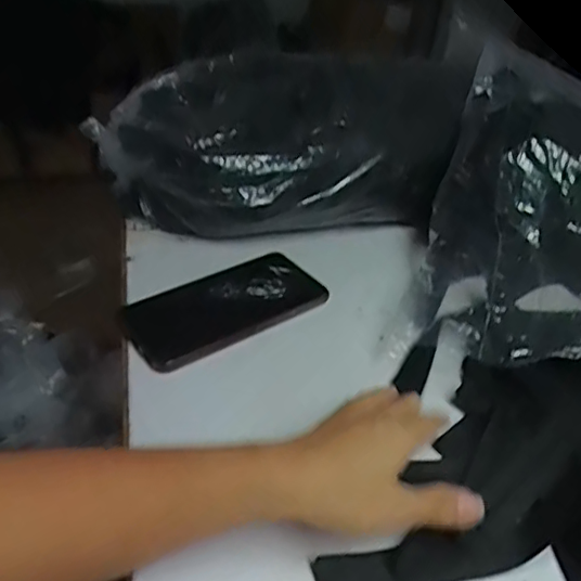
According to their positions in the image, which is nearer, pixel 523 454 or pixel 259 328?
pixel 523 454

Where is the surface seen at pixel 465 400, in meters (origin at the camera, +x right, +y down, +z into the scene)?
(0.124, 0.078, 0.434)

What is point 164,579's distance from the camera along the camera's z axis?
312mm

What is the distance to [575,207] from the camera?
52.3 cm

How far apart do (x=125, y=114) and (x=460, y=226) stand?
33.3 centimetres

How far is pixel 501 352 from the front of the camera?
434 millimetres

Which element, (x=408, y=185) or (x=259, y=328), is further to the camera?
(x=408, y=185)

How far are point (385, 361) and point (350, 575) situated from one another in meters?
0.18

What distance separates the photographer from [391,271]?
568mm

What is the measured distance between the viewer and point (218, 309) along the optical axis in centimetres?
59.1

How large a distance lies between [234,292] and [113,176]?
0.17 metres

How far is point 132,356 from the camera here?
0.45 m

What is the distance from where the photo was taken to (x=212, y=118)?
57.9 cm

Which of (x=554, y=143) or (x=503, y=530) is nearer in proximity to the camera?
(x=503, y=530)

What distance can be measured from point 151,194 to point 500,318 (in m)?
0.33

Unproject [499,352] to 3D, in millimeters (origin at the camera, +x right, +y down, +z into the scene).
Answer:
(148, 44, 434)

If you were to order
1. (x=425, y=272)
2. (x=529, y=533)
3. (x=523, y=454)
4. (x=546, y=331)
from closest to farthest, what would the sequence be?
(x=529, y=533) < (x=523, y=454) < (x=546, y=331) < (x=425, y=272)

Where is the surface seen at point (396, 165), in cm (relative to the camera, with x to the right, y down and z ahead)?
(10.1, -12.0, 58.5)

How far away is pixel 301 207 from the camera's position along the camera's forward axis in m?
0.55

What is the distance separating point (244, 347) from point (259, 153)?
0.620 feet

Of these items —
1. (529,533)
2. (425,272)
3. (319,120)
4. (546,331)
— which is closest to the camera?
(529,533)

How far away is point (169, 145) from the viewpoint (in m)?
0.53

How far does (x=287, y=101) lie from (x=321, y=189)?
100mm
